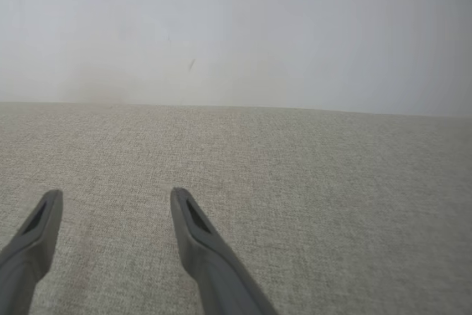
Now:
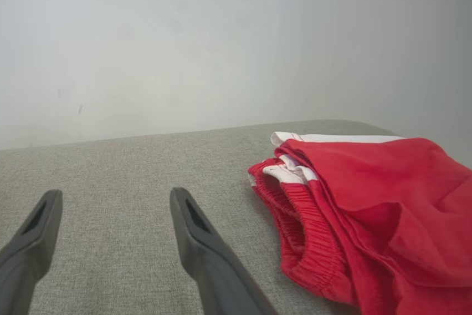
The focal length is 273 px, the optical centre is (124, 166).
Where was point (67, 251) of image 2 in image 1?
hidden
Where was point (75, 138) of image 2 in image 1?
[177, 103]
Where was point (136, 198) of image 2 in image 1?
[332, 204]
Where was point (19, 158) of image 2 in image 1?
[123, 114]
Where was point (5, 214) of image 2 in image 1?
[115, 189]
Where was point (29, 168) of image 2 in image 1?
[140, 129]
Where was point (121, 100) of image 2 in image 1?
[250, 60]
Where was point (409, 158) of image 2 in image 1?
out of view
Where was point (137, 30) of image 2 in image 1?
out of view
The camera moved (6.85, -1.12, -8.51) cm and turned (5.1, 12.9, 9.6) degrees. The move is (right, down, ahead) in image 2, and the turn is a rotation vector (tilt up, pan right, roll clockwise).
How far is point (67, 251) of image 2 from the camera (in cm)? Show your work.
Match in image 1: hidden, so can't triangulate
Estimated depth ≈ 20.2 cm
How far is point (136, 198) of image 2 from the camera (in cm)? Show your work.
Match in image 1: (332, 204)
Lens distortion: small
Without the rotation = (332, 204) rotated by (-5.1, -12.9, -9.6) degrees = (254, 196)
Disparity in x = 254 − 136 = 118 px
Pixels from centre = 254 − 124 = 130 px
Depth = (focal length × move right − pixels from centre × move ahead) ÷ disparity = (273 × 6.85 − 130 × (-8.51)) ÷ 118 = (1870.05 − (-1106.3)) ÷ 118 = 2976.35 ÷ 118 = 25.2 cm
